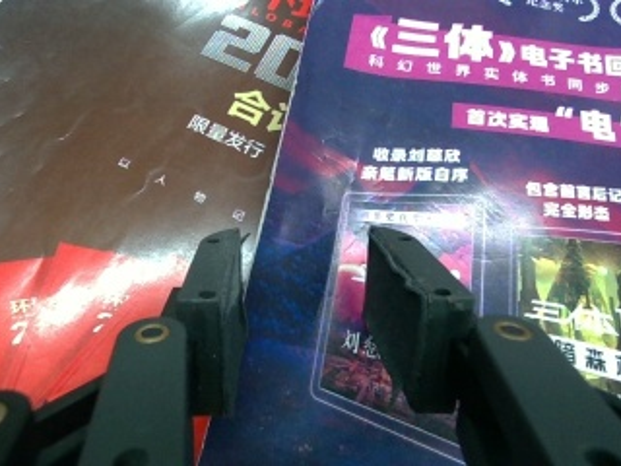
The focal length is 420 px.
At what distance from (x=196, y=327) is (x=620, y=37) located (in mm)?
186

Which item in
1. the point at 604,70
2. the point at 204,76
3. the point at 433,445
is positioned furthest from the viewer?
the point at 604,70

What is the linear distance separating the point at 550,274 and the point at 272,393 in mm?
87

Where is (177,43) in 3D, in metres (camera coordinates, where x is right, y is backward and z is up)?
(-0.045, -0.140, 0.065)

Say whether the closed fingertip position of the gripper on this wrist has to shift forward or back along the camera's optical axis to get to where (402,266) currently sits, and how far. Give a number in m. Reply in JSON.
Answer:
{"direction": "back", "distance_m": 0.033}

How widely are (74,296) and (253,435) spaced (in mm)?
59

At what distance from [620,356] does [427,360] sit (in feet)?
0.266

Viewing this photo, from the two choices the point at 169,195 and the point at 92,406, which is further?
the point at 169,195

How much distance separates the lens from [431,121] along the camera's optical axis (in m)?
0.143

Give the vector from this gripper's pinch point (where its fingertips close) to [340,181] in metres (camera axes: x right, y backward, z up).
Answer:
(0.009, -0.001, 0.021)

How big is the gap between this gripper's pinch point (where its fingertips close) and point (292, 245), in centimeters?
0.9

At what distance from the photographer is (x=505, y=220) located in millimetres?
132

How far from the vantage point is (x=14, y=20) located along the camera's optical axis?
130mm

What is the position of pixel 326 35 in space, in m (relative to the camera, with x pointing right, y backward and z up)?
(0.006, -0.149, 0.069)

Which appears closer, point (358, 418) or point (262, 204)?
point (358, 418)

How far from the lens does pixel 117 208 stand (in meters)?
0.115

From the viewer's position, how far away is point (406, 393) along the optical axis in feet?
0.251

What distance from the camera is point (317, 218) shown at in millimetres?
107

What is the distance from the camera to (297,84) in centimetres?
14.0

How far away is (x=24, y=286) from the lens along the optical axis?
10.4 centimetres

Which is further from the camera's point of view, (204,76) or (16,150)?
(204,76)

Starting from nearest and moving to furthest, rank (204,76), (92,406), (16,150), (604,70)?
(92,406) < (16,150) < (204,76) < (604,70)

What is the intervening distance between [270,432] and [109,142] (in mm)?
93

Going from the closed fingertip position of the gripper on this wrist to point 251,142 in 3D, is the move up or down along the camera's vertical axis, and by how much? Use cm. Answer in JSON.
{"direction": "up", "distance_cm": 3.6}

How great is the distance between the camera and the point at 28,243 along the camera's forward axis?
0.108 m

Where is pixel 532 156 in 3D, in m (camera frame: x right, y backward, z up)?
(0.071, -0.141, 0.025)

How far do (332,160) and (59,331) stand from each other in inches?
3.34
